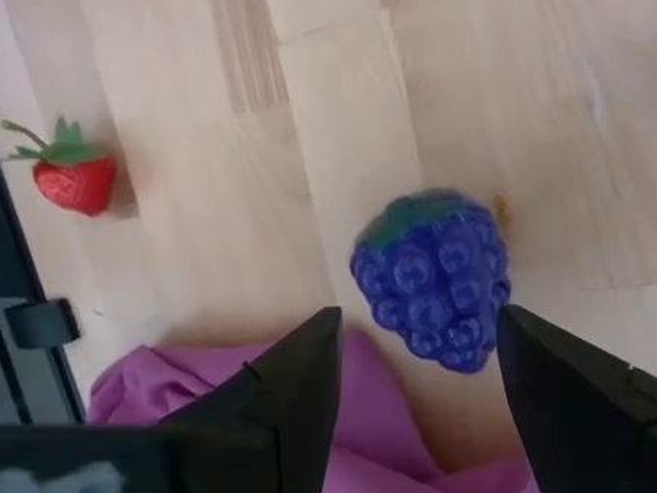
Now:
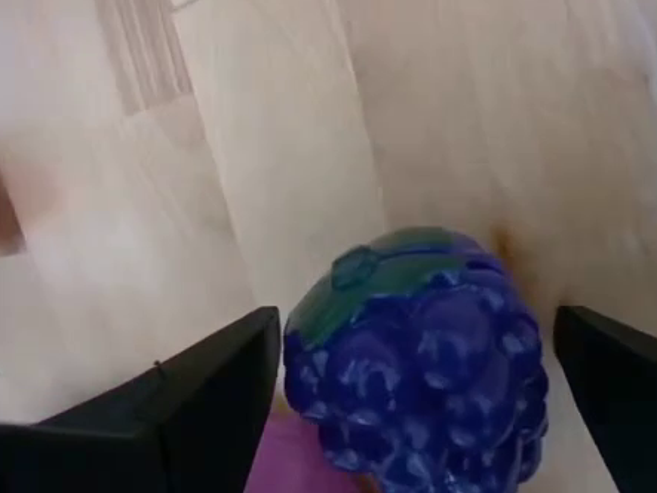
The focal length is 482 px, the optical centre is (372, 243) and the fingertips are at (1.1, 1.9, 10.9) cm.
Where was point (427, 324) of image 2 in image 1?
[446, 238]
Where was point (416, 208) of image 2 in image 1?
[444, 182]
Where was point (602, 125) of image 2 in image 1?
[564, 132]
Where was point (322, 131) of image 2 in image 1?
[381, 130]
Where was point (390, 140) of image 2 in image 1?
[429, 137]
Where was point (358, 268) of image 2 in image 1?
[402, 207]
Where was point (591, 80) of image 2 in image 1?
[557, 105]
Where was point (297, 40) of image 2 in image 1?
[367, 69]
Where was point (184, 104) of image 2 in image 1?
[281, 109]
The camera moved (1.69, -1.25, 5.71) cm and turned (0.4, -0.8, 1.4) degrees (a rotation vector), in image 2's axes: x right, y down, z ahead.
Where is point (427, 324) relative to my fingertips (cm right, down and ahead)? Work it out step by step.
Same point in image 1: (446, 238)
Lens distortion: small
With the camera's turn undone = (446, 238) rotated by (-0.4, 0.8, -1.4) degrees = (453, 239)
Parallax in y = 239 - 324 = -85 px
Pixels from centre = 239 - 243 = -4 px
Depth = (focal length · move down - pixels from centre · move ahead) / parallax = (482 · (-1.25) - (-4) · 5.71) / (-85) = (-602.5 - (-22.84)) / (-85) = -579.66 / (-85) = 6.8 cm
Right of the camera = (x - centre x) · depth / focal length = (427 - 372) · 6.8 / 482 = 0.8 cm
Down from the camera = (y - centre y) · depth / focal length = (324 - 243) · 6.8 / 482 = 1.1 cm
From the fingertips = (right, down, depth) - fingertips = (0.8, 1.1, 6.8) - (1.1, 1.9, 10.9) = (-0.3, -0.8, -4.1) cm
Would the fingertips close on that exact spot? no
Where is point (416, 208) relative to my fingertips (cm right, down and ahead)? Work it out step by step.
Same point in image 1: (444, 182)
Lens distortion: small
With the camera's turn undone = (444, 182) rotated by (-0.4, 0.8, -1.4) degrees = (449, 183)
Parallax in x = 449 - 416 = 33 px
Pixels from centre = 449 - 372 = 77 px
Depth = (focal length · move right - pixels from centre · move ahead) / parallax = (482 · 1.69 - 77 · 5.71) / 33 = (814.58 - 439.67) / 33 = 374.91 / 33 = 11.4 cm
Right of the camera = (x - centre x) · depth / focal length = (416 - 372) · 11.4 / 482 = 1.0 cm
Down from the camera = (y - centre y) · depth / focal length = (208 - 243) · 11.4 / 482 = -0.8 cm
From the fingertips = (right, down, depth) - fingertips = (1.0, -0.8, 11.4) - (1.1, 1.9, 10.9) = (-0.1, -2.7, 0.5) cm
Would the fingertips close on that exact spot? no
